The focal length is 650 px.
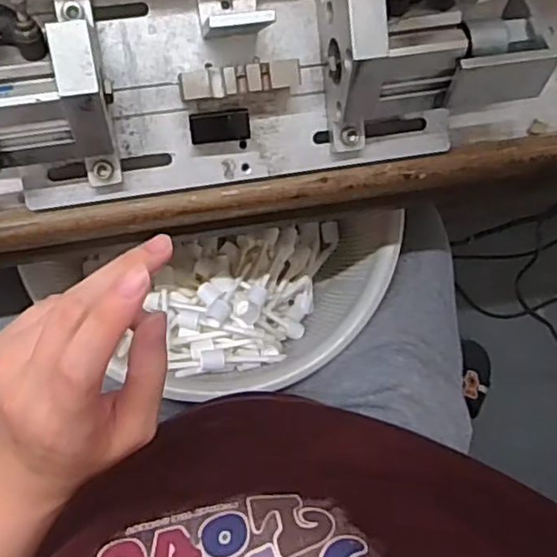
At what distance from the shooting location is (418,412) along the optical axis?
1.871ft

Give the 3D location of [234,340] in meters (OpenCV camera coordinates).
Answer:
(-0.042, 0.058, 0.616)

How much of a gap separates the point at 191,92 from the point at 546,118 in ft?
0.852

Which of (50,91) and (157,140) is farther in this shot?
(157,140)

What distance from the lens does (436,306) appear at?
25.40 inches

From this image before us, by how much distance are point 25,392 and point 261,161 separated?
221 mm

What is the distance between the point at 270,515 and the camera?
0.289 m

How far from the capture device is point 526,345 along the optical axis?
1.136 meters

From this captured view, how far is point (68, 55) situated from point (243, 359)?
36.6 cm

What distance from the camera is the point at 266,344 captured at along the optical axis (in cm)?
62.5

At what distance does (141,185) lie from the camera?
410 millimetres

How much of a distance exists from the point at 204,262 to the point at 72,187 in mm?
247

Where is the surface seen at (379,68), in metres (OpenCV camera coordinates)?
(0.056, -0.117, 0.359)

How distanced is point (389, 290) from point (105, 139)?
13.99 inches

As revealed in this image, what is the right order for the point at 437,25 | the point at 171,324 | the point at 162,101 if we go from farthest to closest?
1. the point at 171,324
2. the point at 162,101
3. the point at 437,25

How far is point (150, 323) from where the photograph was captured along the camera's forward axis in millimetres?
280

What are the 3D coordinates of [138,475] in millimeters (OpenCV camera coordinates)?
(-95, 134, 442)

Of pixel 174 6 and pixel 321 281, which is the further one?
pixel 321 281

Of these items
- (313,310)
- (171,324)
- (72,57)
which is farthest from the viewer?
(313,310)

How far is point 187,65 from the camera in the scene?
39.6cm

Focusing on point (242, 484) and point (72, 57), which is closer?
point (72, 57)

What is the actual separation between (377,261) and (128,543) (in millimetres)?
404

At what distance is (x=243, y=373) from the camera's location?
622mm
